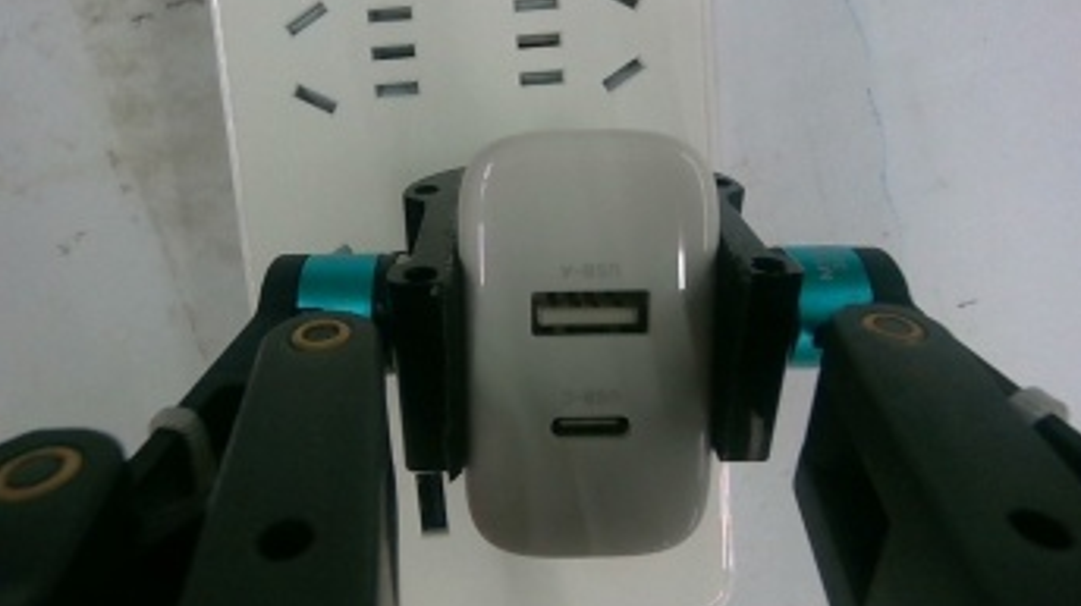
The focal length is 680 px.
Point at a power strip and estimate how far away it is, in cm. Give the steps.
Pixel: (450, 20)
Edge pixels: (225, 86), (709, 32)
Size in pixels = √((709 − 225)² + (86 − 32)²) = 487 px
Actual size ≈ 8.0 cm
Depth = focal length × actual size / size in pixels = 680 × 8.0 / 487 = 11.2 cm
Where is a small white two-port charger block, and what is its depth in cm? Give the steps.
Pixel: (589, 230)
Edge pixels: (589, 133), (589, 554)
Size in pixels = 554 − 133 = 421 px
Actual size ≈ 5.9 cm
Depth = focal length × actual size / size in pixels = 680 × 5.9 / 421 = 9.5 cm
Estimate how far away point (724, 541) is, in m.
0.126
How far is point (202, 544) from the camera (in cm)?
5.1
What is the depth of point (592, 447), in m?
0.095
